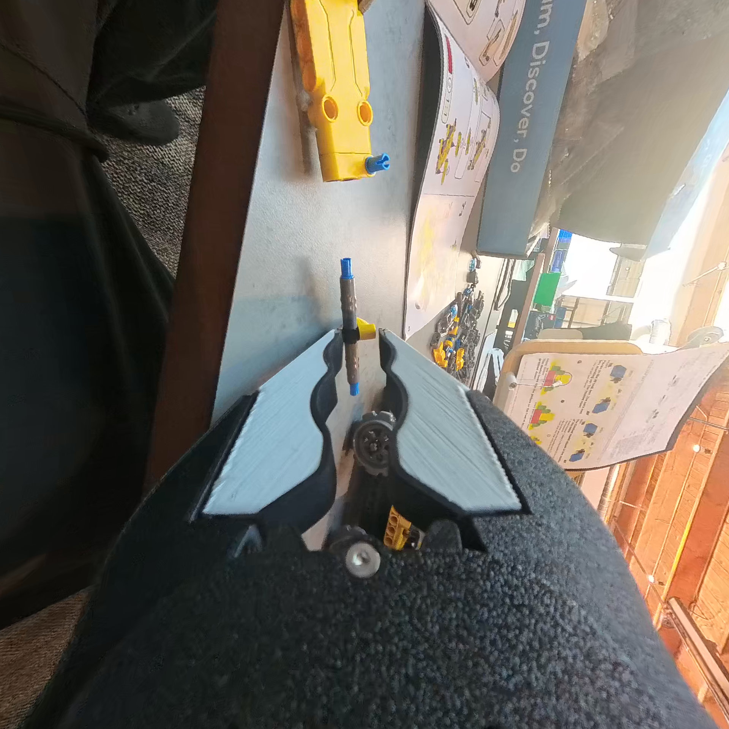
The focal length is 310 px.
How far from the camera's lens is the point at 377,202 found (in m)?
0.159

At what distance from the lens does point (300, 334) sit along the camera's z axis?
0.440 ft

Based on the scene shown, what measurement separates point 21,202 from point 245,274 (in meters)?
0.089

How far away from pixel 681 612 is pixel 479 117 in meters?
5.895

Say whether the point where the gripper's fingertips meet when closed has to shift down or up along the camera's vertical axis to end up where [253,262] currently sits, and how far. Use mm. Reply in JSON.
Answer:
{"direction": "up", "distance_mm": 20}

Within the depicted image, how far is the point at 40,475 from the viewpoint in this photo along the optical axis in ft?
0.431

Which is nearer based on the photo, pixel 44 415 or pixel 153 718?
pixel 153 718

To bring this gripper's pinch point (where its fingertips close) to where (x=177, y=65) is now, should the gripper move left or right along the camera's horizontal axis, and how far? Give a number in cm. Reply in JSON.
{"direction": "left", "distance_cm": 11.4}

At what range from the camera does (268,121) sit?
95mm

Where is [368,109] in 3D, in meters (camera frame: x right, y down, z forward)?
(0.002, -0.092, 0.111)

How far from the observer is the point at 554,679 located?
40 millimetres

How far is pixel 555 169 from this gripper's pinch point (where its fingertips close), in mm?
334

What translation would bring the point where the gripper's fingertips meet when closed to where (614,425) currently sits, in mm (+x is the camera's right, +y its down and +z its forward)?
(496, 135, 453)

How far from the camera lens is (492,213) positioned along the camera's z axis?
1.119ft

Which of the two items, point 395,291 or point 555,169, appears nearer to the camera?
point 395,291

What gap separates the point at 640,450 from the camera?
67.9 cm

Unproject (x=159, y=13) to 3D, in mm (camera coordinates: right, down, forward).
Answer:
(-109, -187, 163)

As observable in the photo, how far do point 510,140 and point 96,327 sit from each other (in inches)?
14.55

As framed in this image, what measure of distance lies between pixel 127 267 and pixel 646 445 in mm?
935

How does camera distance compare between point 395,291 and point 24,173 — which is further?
point 395,291

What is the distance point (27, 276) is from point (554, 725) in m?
0.184

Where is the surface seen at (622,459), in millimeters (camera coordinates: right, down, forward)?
(576, 213, 682)

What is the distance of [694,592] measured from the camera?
3.918m

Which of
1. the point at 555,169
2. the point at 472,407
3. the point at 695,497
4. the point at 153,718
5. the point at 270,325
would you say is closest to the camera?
the point at 153,718

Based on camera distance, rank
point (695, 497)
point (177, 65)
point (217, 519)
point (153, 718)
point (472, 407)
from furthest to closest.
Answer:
point (695, 497), point (177, 65), point (472, 407), point (217, 519), point (153, 718)

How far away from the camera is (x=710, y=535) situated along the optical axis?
3.848m

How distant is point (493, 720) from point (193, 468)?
2.68 inches
